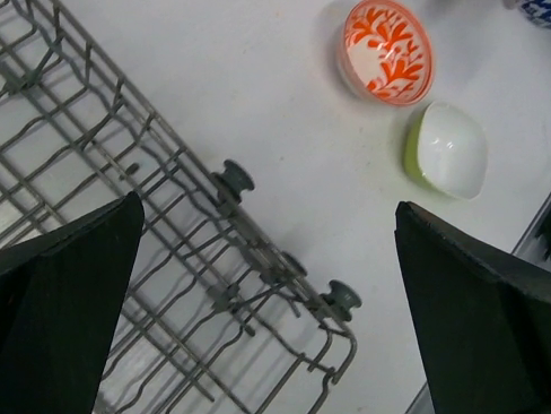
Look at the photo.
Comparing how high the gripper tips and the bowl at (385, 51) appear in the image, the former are lower.
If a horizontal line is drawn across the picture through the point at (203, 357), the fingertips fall above it.
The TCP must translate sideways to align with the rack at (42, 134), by 0.186 m left.
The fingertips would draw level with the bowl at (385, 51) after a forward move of 0.325 m.
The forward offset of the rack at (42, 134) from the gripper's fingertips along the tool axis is 0.148 m.
